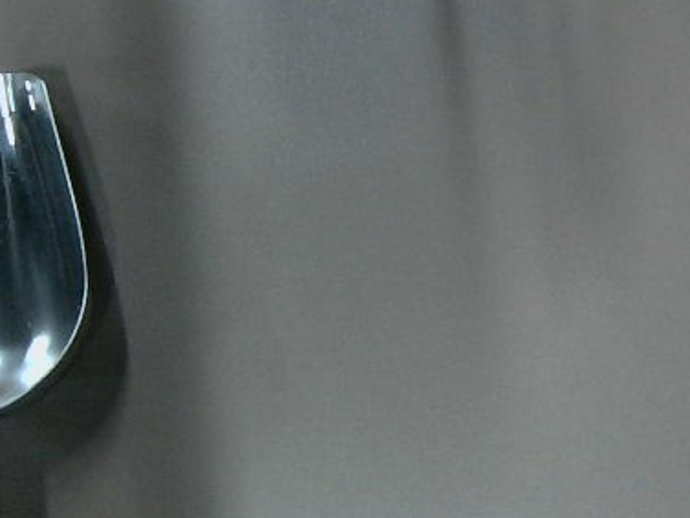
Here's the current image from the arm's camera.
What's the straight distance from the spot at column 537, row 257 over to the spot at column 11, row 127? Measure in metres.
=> About 0.223 m
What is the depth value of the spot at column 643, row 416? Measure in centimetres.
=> About 35.6 cm
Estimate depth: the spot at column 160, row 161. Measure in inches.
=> About 14.7 in
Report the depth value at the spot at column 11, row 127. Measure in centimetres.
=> About 36.0 cm
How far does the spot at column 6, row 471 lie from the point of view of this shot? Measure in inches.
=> About 14.5 in
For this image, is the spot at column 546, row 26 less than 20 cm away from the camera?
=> No
